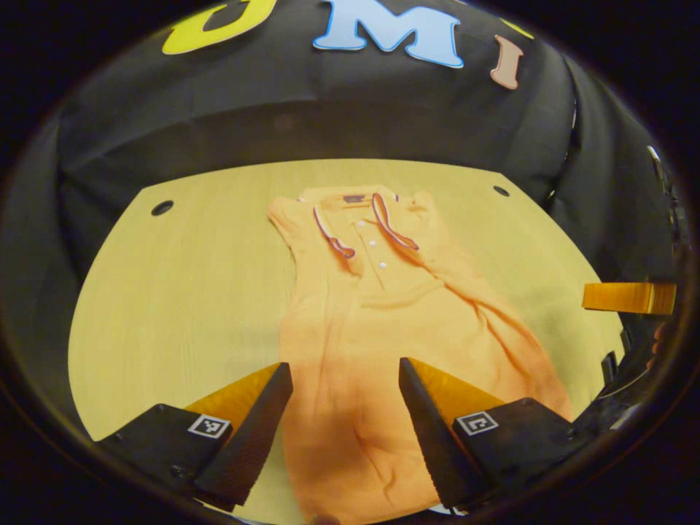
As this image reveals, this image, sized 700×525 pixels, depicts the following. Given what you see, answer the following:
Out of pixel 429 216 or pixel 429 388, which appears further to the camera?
pixel 429 216

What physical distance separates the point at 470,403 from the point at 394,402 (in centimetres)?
14.0

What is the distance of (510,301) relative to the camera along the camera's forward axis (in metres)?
0.285

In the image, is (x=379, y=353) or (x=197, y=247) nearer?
(x=379, y=353)

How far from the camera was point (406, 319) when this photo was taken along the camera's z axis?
0.261 m

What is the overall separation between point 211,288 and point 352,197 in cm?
29.3

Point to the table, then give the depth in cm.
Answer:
(184, 292), 25.4 cm

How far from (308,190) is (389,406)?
1.344ft

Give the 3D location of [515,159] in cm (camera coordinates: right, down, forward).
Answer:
(61.8, -43.9, 62.2)

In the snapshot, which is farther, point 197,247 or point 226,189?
point 226,189

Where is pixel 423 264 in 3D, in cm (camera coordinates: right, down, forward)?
(10.4, 0.3, 31.9)

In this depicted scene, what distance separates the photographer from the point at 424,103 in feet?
1.561

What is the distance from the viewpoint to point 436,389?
99mm

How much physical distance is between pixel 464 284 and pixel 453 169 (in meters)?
0.498

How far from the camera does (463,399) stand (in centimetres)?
8.4

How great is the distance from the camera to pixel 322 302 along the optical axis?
268 mm

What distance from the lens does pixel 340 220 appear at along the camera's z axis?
1.197ft

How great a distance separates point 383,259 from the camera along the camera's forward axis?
1.063 feet
